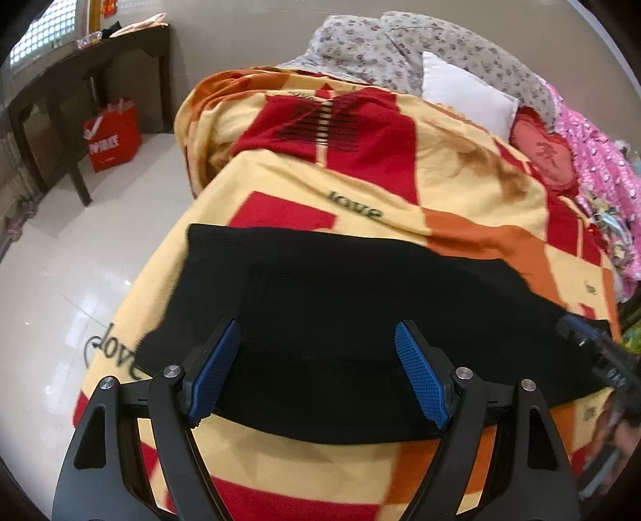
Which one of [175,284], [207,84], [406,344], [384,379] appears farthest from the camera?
[207,84]

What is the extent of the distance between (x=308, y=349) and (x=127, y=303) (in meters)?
0.145

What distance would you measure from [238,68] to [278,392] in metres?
1.503

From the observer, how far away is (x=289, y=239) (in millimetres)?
166

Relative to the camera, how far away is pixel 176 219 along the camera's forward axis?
86.9cm

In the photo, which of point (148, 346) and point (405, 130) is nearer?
point (148, 346)

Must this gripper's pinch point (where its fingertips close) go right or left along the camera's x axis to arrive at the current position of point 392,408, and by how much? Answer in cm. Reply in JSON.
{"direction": "right", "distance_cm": 4.2}

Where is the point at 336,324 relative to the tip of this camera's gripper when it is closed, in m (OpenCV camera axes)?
(0.011, 0.002, 0.011)

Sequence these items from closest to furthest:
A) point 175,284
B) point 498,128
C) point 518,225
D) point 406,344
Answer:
point 406,344, point 175,284, point 518,225, point 498,128

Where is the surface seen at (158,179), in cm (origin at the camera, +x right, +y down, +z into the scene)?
(-79.5, -41.3, 99.9)

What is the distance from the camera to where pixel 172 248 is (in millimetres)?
181

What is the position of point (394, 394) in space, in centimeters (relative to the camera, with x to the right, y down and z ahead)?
(4.4, 7.5, 12.2)

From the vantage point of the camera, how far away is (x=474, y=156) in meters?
0.274

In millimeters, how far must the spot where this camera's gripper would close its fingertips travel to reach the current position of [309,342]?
11

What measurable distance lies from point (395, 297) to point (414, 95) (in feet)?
2.718

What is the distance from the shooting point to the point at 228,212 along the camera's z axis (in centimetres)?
21.5

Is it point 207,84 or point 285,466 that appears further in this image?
point 207,84

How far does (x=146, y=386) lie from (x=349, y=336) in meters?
0.109

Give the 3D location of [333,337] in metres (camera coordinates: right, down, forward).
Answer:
(0.009, 0.043, 0.136)

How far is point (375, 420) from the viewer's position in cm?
11.4

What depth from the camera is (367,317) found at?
0.147 meters

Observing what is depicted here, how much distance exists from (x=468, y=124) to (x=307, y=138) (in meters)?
0.365

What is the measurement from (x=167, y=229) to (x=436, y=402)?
1.005m

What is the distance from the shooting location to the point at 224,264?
0.507 feet

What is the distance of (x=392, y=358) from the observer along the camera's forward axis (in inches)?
5.24

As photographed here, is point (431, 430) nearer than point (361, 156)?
Yes

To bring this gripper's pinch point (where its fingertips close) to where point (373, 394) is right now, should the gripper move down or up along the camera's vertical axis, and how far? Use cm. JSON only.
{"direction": "down", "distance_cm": 3.9}
